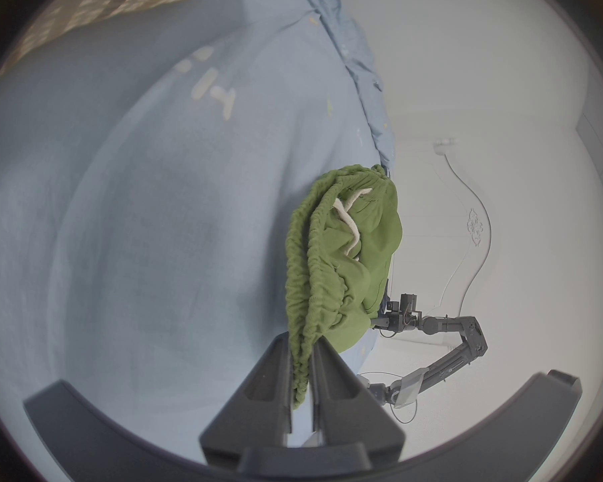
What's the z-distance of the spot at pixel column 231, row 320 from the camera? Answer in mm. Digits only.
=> 98
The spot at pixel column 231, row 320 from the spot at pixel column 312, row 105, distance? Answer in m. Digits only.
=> 0.244
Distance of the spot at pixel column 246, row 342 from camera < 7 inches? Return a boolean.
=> True
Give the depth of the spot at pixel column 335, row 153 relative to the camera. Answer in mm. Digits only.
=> 246
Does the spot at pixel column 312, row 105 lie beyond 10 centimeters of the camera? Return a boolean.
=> True
